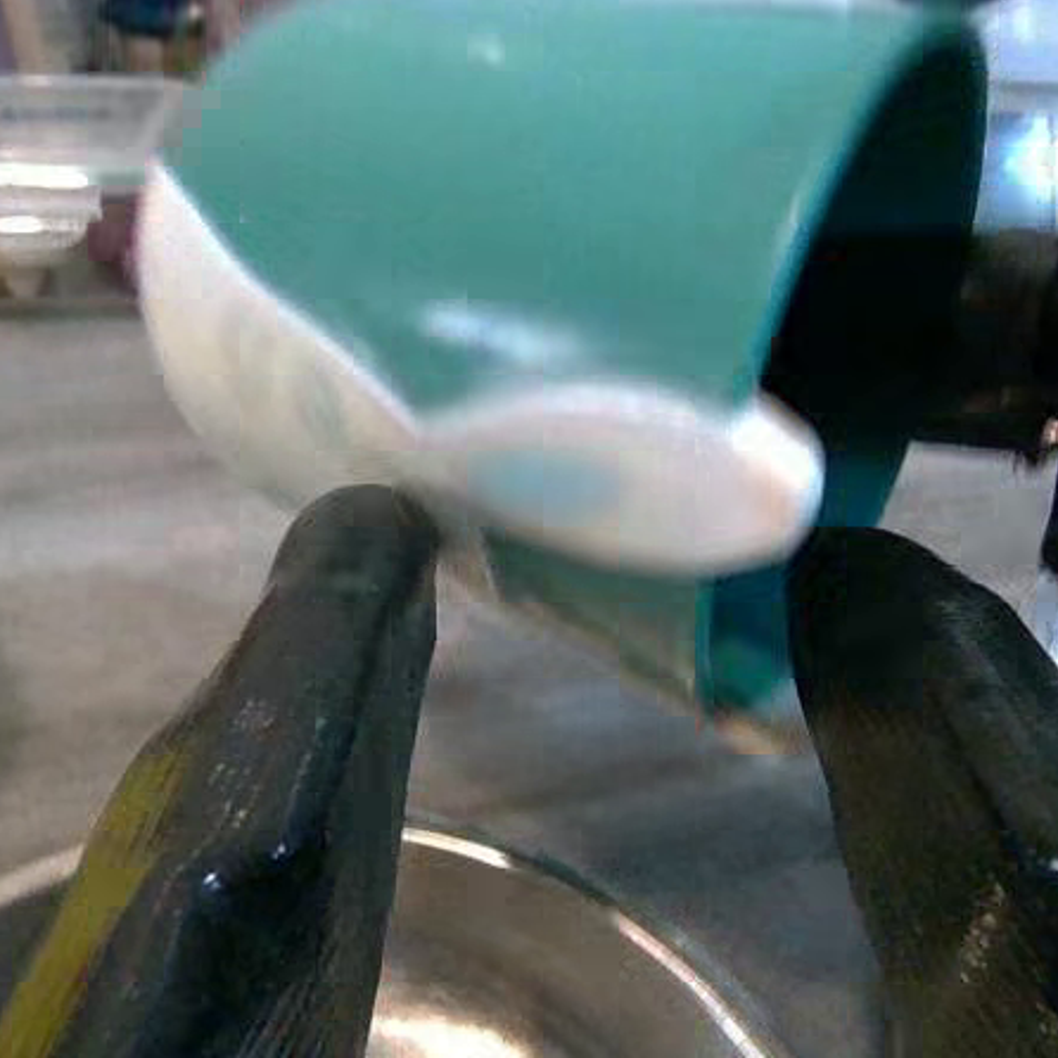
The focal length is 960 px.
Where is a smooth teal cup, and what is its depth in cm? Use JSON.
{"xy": [556, 264], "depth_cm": 8.5}
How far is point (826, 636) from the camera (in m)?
0.09
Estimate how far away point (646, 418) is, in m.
0.08
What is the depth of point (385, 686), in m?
0.07
